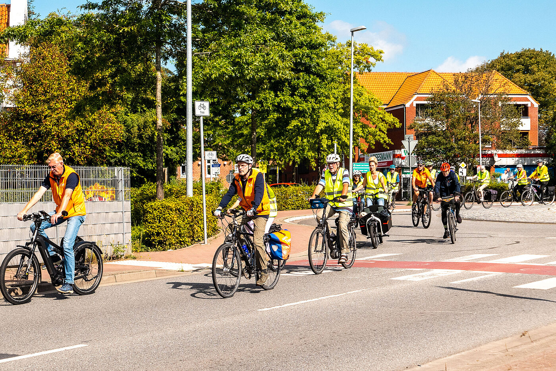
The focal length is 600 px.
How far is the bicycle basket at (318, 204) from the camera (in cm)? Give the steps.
Edges: (309, 201), (328, 201)
Real size ≈ 32.1 cm
Apparent size = 328 - 309 = 19 px
Distance from the camera = focal length * real size / apparent size = 600 * 32.1 / 19 = 1013.7 cm
